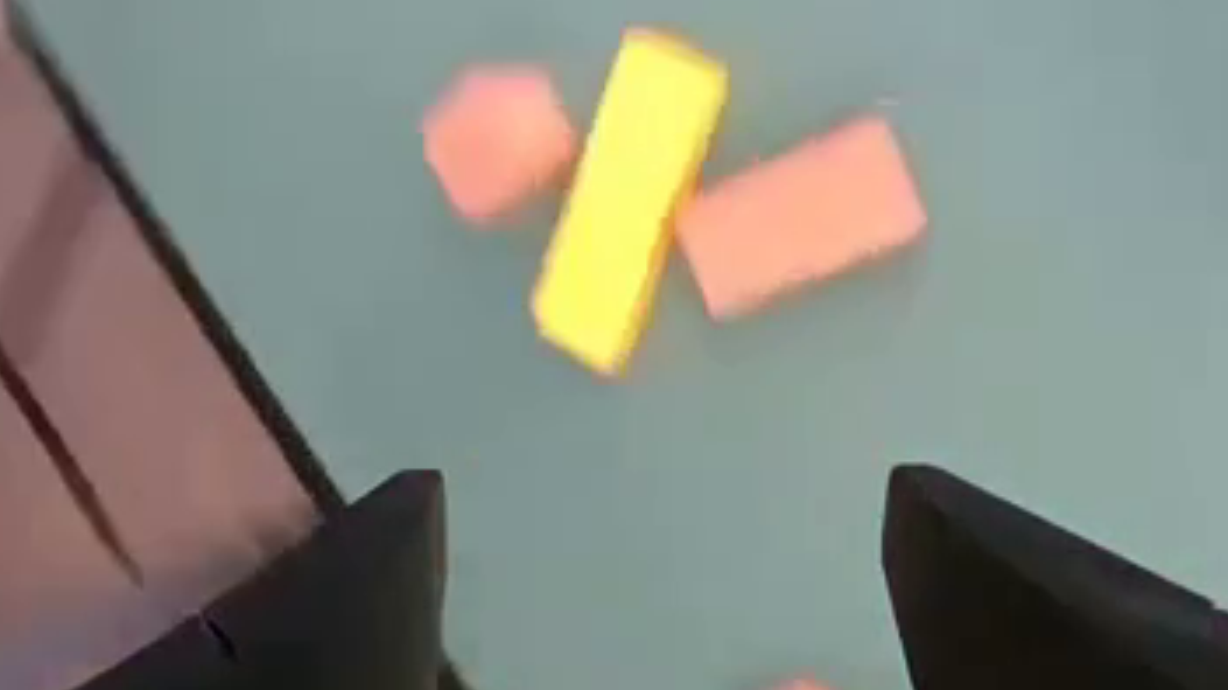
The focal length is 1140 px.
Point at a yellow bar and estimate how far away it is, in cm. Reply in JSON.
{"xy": [631, 197], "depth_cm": 31.4}
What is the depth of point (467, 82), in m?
0.358
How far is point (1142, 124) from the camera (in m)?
0.251
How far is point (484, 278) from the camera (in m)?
0.373
